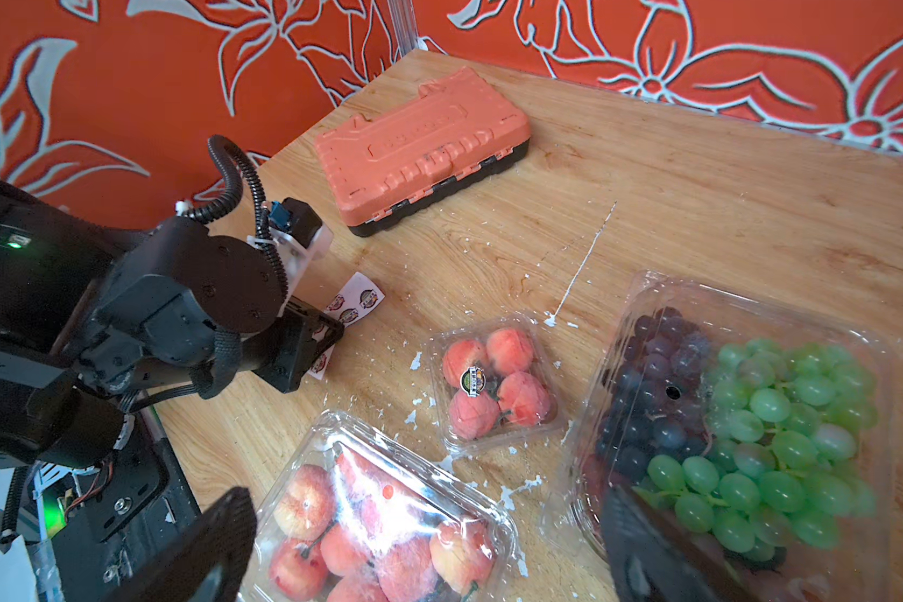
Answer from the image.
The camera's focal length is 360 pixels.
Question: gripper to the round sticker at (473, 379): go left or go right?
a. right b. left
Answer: a.

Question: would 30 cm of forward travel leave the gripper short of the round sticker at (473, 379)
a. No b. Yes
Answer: a.

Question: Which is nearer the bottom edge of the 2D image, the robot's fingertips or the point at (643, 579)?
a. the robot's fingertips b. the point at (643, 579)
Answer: b.

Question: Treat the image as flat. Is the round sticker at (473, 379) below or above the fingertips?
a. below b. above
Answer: b.

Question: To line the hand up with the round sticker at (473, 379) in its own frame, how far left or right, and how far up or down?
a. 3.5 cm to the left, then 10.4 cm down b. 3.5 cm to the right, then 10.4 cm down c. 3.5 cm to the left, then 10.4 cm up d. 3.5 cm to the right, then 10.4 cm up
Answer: b.

